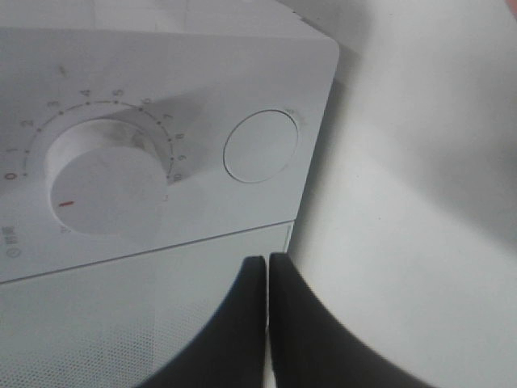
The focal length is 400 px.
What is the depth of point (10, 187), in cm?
13.3
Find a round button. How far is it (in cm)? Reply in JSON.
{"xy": [260, 145], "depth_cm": 16.9}
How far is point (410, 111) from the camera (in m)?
0.159
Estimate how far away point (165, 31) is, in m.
0.131
